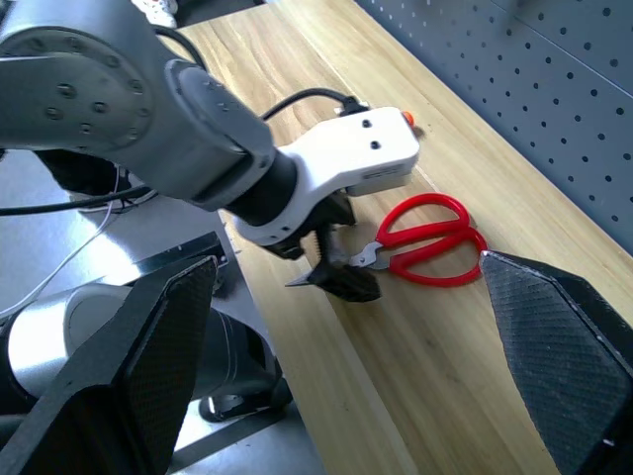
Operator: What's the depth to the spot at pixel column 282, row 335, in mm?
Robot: 309 millimeters
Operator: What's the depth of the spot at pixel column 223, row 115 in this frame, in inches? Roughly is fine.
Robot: 8 inches
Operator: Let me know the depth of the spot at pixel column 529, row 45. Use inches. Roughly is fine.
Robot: 14 inches
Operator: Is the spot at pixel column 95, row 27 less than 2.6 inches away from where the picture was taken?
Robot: no
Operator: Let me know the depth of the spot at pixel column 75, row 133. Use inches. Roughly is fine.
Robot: 6 inches
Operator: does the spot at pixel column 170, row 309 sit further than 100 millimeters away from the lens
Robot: no
